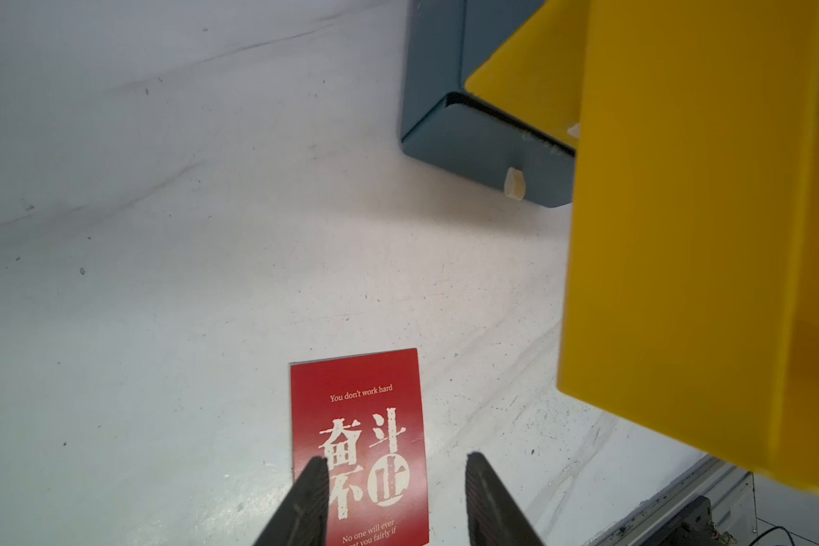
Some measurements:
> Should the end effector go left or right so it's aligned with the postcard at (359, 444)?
left
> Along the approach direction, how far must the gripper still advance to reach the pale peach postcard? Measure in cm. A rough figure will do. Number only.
pale peach postcard not visible
